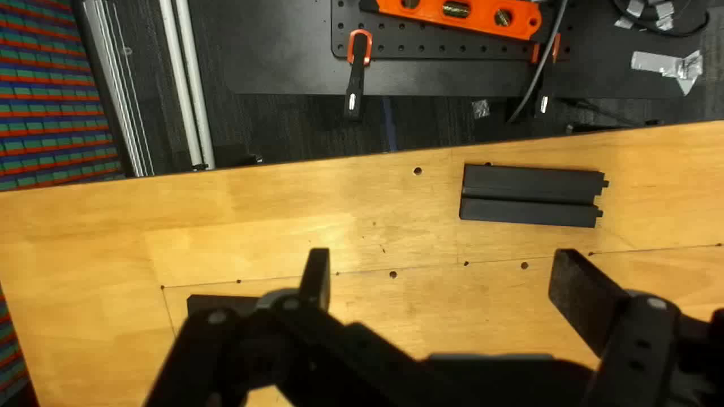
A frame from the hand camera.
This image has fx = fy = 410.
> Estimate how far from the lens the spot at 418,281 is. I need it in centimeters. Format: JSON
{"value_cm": 51.7}
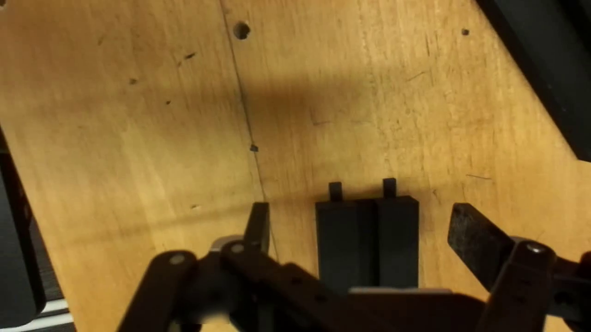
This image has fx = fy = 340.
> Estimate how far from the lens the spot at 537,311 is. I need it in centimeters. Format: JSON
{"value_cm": 8.0}
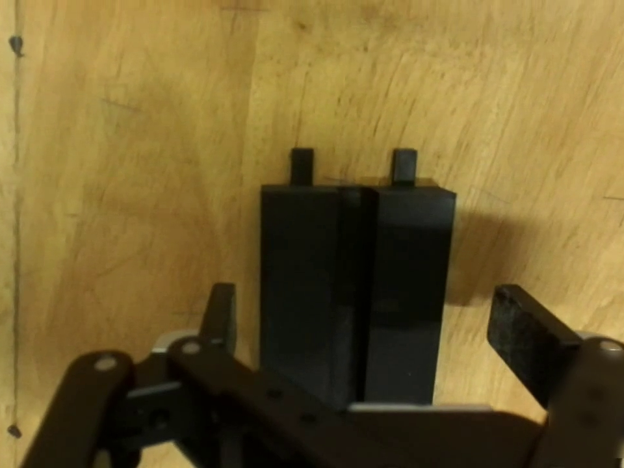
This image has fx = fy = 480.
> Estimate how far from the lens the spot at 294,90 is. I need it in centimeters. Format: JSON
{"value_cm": 15.9}
